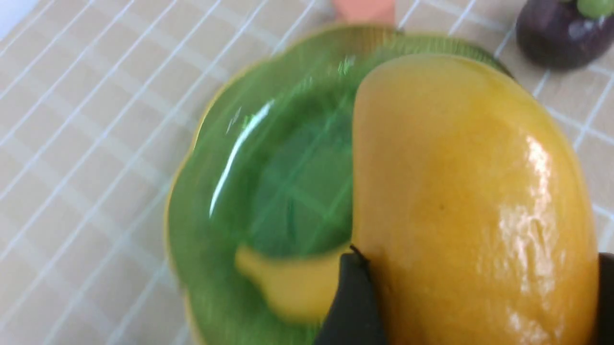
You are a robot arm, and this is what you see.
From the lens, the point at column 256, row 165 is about 0.321 m away.
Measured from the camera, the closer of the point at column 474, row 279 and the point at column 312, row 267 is the point at column 474, row 279.
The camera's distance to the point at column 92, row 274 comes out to 0.322 m.
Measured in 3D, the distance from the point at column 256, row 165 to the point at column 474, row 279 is 0.244 m.
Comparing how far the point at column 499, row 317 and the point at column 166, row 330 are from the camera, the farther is the point at column 166, row 330.
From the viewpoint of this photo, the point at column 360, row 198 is 0.120 m away.
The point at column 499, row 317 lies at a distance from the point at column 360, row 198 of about 0.046 m.
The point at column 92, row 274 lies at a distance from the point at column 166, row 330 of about 0.075 m.
